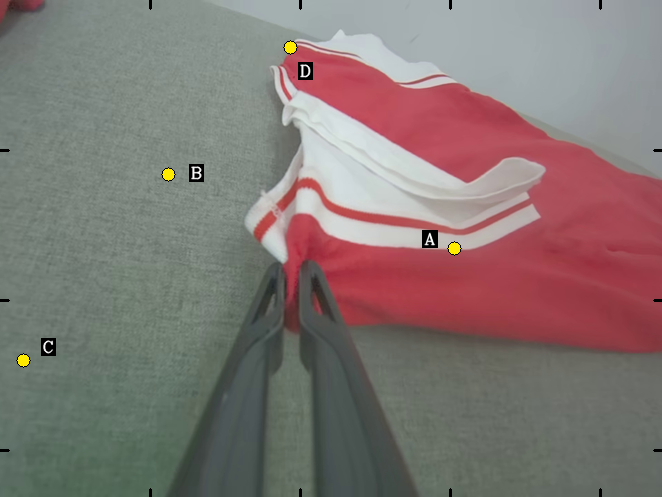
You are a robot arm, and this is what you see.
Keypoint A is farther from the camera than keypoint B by 1.0 in.
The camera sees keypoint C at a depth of 3.4 in.
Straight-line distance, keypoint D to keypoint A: 8.7 in.
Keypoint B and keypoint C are 3.5 in apart.
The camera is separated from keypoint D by 11.0 in.
